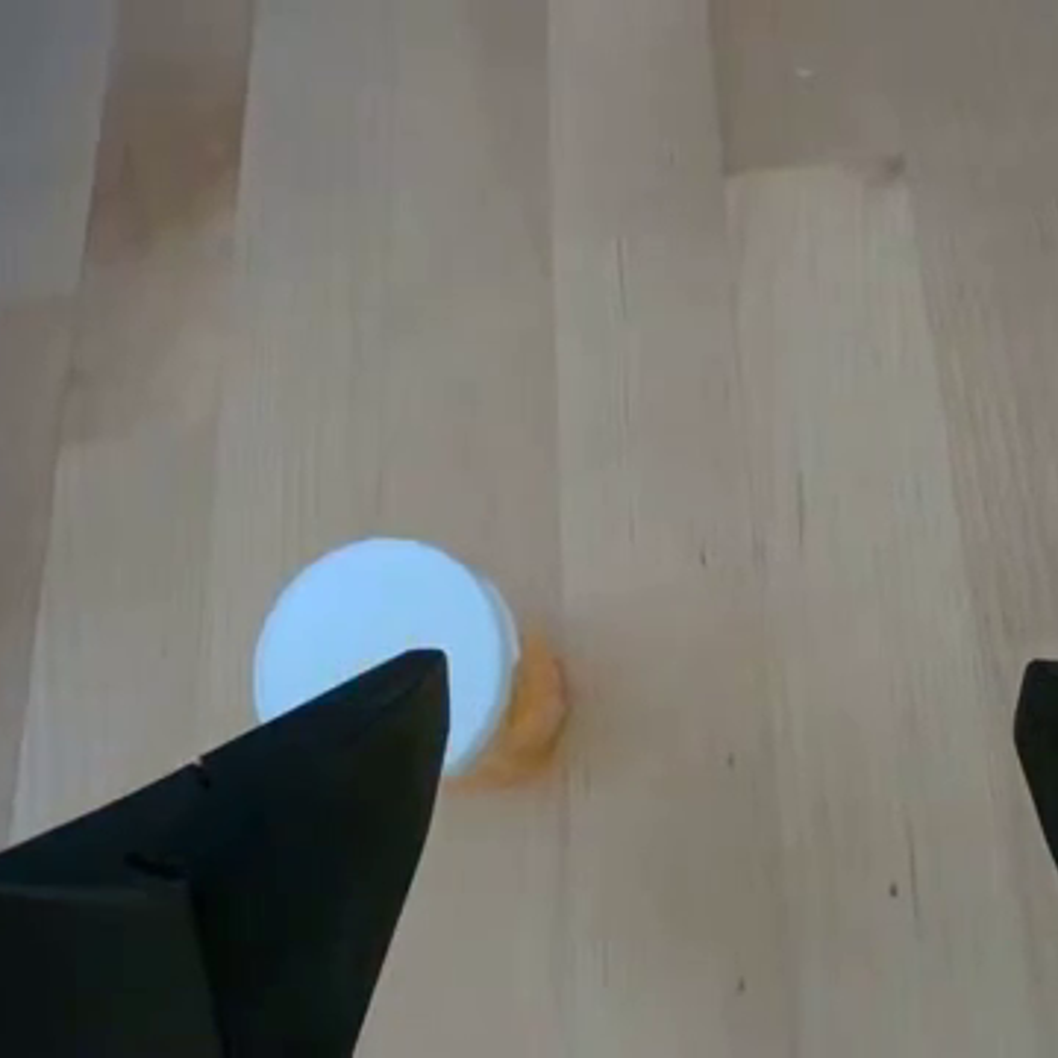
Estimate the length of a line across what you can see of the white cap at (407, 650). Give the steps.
Real span ≈ 4.5 cm
Edges: (272, 612), (509, 680)
Span in pixels = sqrt((509 - 272)^2 + (680 - 612)^2) = 247 px
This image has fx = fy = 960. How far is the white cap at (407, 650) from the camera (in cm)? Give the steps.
Distance = focal length * real span / span in pixels = 960 * 4.5 / 247 = 17.5 cm
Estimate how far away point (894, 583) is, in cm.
22.0
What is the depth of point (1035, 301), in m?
0.234
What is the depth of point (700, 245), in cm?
25.2
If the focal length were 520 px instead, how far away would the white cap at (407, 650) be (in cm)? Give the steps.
Distance = focal length * real span / span in pixels = 520 * 4.5 / 247 = 9.5 cm
